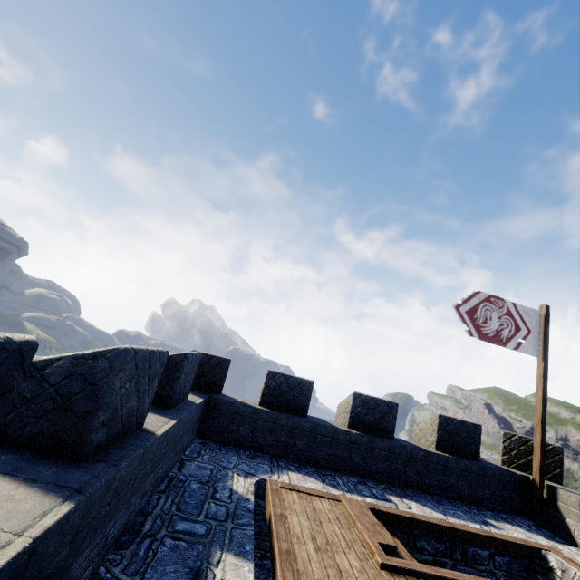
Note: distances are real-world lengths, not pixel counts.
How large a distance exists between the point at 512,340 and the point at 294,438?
668 cm

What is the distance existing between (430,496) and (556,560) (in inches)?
94.5

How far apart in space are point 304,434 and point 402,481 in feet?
9.24

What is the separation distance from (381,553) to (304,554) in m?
1.18

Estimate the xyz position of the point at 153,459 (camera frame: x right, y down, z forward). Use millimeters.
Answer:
(-1657, 2054, 3523)

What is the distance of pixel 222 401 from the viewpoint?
7402mm

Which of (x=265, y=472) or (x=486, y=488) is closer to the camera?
(x=265, y=472)

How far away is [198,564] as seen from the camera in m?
3.08

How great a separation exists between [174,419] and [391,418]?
608cm

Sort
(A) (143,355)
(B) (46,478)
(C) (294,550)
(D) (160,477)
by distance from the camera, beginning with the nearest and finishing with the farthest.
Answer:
1. (B) (46,478)
2. (A) (143,355)
3. (C) (294,550)
4. (D) (160,477)

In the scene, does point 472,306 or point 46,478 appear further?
point 472,306

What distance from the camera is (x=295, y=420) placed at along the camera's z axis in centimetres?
752

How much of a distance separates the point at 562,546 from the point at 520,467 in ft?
6.90

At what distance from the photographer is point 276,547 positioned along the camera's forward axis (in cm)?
363

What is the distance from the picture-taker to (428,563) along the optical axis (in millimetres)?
5832

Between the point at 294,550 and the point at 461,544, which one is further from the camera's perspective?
the point at 461,544

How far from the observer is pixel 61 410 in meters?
2.47

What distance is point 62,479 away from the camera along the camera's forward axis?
2096 mm

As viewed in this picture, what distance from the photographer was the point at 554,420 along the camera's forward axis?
78.9m

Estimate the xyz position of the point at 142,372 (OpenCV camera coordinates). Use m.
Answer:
(-1.60, 0.90, 3.15)

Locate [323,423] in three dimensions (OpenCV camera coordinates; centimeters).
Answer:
(87, 351, 762)

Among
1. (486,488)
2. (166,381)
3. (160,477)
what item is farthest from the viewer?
(486,488)

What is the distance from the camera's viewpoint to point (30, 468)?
2139mm
